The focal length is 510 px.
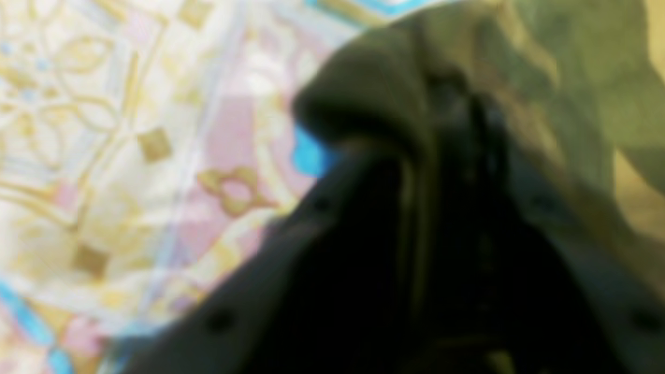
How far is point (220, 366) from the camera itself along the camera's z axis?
0.062m

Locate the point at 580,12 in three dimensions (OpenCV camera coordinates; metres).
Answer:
(0.051, -0.036, 0.096)

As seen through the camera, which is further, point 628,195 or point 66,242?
point 66,242

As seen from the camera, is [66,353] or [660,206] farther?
[66,353]

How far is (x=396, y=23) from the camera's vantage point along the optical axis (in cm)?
10.8

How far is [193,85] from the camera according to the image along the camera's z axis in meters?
0.125

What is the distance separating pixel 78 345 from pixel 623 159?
140mm

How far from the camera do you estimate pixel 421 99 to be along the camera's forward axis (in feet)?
0.334

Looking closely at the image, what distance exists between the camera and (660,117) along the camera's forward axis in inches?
3.77

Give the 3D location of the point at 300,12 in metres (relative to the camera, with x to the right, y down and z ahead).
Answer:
(-0.007, -0.039, 0.115)

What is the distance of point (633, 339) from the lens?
57 mm

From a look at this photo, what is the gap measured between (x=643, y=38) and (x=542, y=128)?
0.093ft

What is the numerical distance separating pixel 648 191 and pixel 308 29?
0.083m

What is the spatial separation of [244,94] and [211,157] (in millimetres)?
17

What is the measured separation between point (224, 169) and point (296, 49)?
33 millimetres

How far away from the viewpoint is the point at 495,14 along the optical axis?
99 mm

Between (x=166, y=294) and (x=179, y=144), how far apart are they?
38 mm

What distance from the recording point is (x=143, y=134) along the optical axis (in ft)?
0.427

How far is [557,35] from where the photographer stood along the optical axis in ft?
0.320

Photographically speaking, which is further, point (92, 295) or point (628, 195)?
point (92, 295)

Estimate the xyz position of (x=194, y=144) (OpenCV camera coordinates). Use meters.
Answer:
(-0.031, -0.010, 0.128)
